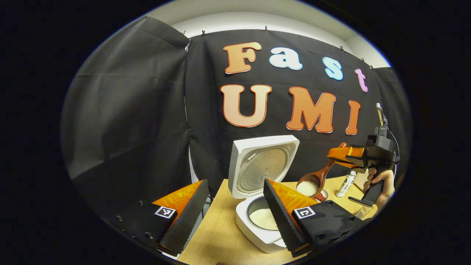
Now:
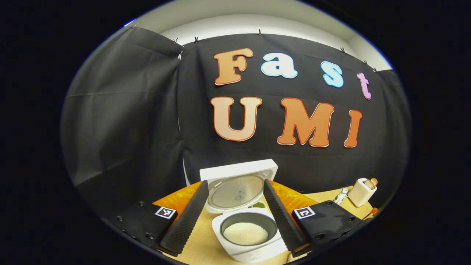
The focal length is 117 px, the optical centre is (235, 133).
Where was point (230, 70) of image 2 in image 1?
[240, 60]
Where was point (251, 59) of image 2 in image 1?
[260, 52]
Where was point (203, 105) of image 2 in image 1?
[211, 93]
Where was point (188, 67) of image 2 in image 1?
[195, 57]
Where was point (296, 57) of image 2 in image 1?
[301, 52]
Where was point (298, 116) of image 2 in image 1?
[305, 104]
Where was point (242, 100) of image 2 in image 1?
[252, 87]
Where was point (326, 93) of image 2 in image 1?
[328, 84]
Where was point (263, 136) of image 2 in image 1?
[272, 122]
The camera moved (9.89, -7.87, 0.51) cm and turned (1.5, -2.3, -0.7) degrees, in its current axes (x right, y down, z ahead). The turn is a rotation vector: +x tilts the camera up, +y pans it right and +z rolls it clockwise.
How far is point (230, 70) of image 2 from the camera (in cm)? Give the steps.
Match in image 1: (240, 60)
Lens distortion: too large to triangulate
Depth by eye ≈ 68.7 cm
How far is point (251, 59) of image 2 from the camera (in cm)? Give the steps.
Match in image 1: (260, 52)
Lens distortion: too large to triangulate
Depth by eye ≈ 63.6 cm
